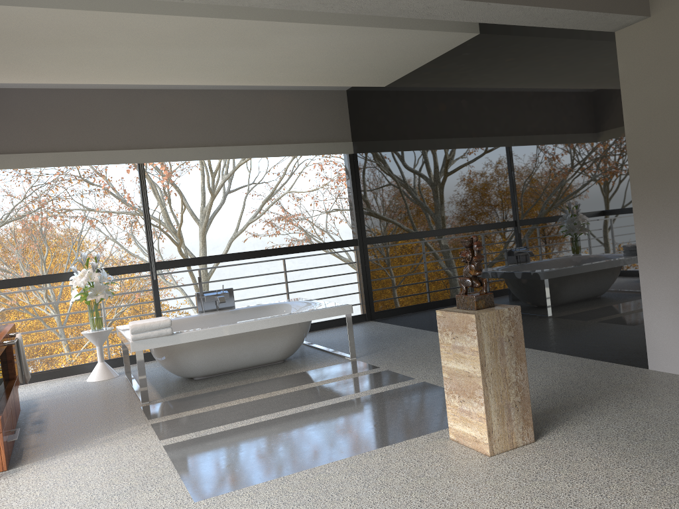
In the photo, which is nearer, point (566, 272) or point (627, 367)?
point (627, 367)

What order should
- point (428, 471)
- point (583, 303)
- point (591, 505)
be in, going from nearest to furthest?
point (591, 505) → point (428, 471) → point (583, 303)

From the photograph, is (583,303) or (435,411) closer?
(435,411)

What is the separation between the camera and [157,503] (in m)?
2.74

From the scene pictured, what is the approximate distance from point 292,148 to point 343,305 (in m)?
2.61

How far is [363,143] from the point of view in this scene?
733 centimetres

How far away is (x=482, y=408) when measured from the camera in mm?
2857

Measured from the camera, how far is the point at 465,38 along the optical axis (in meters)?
5.27

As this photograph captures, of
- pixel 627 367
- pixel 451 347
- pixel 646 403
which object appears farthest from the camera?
pixel 627 367

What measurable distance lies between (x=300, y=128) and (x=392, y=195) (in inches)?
57.9

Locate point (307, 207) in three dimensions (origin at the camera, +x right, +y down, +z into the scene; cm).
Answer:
(-51, -64, 926)

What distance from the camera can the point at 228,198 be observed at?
8614mm

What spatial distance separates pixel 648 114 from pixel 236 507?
3.42 metres

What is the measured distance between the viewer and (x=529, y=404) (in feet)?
9.72

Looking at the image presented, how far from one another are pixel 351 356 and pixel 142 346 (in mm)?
1850

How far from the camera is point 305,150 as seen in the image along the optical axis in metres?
7.29

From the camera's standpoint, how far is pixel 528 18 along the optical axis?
11.5 ft

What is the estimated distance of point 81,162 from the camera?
620 cm

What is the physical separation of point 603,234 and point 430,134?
230cm

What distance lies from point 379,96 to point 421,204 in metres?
1.46

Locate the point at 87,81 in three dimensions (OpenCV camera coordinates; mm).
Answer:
(-2277, -1510, 5320)

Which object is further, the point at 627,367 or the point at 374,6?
the point at 627,367

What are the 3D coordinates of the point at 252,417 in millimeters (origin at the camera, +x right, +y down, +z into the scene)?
(-584, 1133, 3936)
